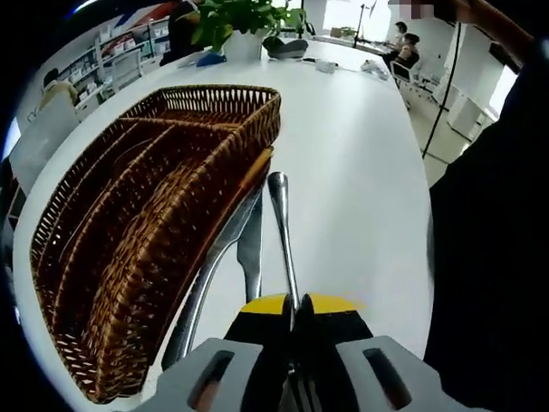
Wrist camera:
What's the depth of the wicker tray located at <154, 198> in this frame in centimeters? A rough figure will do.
16 centimeters
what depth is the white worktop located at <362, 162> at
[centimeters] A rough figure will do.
20 centimeters
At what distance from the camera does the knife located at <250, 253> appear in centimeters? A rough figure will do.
14 centimeters
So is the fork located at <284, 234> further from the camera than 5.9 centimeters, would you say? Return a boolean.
true
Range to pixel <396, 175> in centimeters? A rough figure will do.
19 centimeters
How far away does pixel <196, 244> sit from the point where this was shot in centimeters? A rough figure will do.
13 centimeters
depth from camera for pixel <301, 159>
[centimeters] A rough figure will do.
20 centimeters
